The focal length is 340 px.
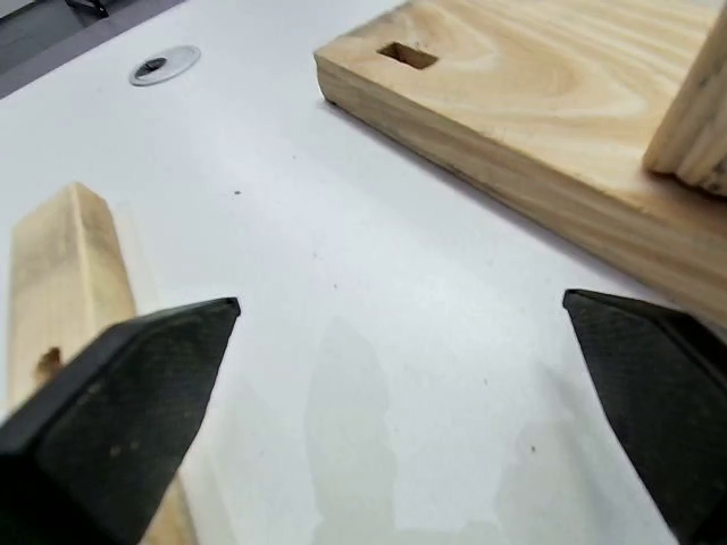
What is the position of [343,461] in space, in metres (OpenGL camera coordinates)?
(-0.010, -0.055, -0.112)

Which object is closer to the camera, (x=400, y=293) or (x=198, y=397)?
(x=198, y=397)

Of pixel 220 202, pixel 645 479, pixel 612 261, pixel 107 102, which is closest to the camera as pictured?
pixel 645 479

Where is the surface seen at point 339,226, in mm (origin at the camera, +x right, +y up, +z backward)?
(-18, 31, -165)

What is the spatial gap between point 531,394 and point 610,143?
97 mm

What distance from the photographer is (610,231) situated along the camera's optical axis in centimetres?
12.5

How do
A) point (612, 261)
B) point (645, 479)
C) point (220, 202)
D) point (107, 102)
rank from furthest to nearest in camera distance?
point (107, 102), point (220, 202), point (612, 261), point (645, 479)

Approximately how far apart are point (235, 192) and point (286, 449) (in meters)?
0.14

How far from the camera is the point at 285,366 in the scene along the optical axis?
13.2 cm

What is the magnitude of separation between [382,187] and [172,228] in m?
0.11

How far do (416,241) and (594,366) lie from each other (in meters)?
0.09

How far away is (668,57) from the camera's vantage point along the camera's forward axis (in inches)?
6.04

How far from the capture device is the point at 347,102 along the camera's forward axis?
203 millimetres

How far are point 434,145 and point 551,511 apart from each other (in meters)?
0.15

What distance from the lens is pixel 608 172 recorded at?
0.12 meters

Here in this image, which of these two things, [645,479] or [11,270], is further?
[11,270]

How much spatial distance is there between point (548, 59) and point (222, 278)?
0.18 metres

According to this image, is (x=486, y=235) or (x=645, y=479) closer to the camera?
(x=645, y=479)

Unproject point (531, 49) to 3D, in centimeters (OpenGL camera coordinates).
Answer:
(7.7, 11.9, -17.0)

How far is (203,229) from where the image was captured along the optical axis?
178mm

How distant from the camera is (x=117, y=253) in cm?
16.9

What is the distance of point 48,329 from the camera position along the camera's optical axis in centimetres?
12.7

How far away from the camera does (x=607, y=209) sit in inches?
4.73
